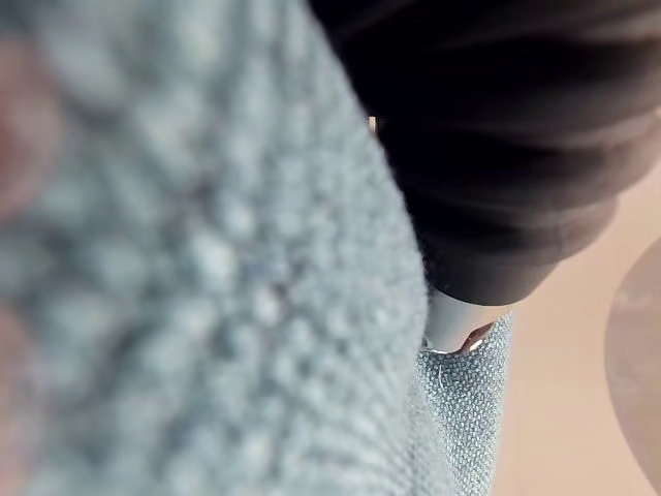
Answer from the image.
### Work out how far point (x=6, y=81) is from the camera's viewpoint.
1.4 inches

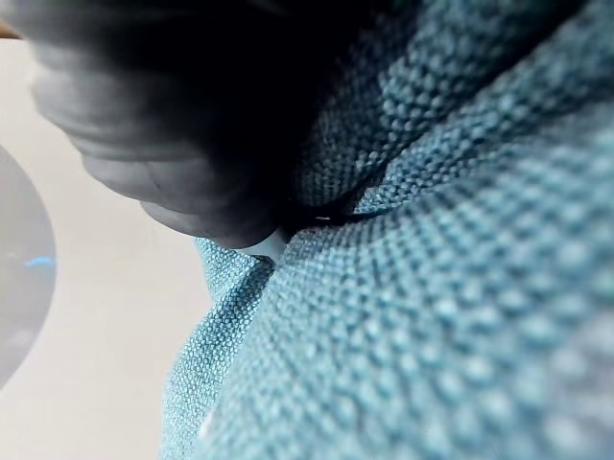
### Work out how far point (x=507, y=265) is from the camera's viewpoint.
1.8 inches

